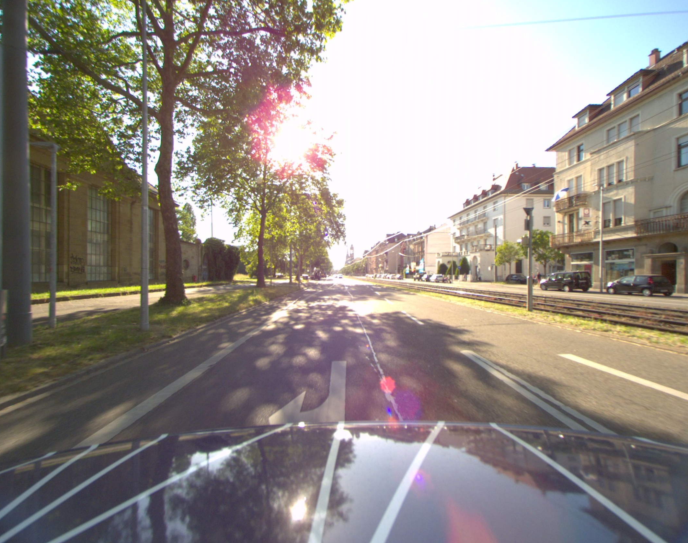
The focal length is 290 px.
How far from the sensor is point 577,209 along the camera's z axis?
30.2m

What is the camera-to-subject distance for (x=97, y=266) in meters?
19.5

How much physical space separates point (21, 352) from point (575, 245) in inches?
1545

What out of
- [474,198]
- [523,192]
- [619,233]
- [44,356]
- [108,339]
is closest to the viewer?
[44,356]

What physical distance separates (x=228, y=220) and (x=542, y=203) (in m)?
54.0

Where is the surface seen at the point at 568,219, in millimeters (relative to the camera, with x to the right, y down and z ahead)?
(23683, -5435, 31408)

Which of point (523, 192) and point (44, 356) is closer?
point (44, 356)

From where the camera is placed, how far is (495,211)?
56.1m

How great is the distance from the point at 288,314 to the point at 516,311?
8828 mm

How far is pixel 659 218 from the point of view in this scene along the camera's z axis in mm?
22757

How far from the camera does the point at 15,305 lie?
5.61 meters

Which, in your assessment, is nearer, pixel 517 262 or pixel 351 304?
pixel 351 304

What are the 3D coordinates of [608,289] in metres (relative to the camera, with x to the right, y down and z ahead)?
(19.81, 1.37, 22.33)

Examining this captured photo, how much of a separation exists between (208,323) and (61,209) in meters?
14.4

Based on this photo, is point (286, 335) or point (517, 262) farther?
point (517, 262)

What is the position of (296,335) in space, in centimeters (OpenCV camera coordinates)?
(-131, 175, 802)

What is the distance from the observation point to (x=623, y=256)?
25.6m

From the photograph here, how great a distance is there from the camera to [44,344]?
246 inches

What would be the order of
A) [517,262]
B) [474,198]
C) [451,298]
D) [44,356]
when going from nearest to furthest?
[44,356]
[451,298]
[517,262]
[474,198]

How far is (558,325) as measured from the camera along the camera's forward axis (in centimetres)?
783

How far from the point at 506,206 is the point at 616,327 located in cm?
5170

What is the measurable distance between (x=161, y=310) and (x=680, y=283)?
32447mm

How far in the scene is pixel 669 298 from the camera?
18.1 m
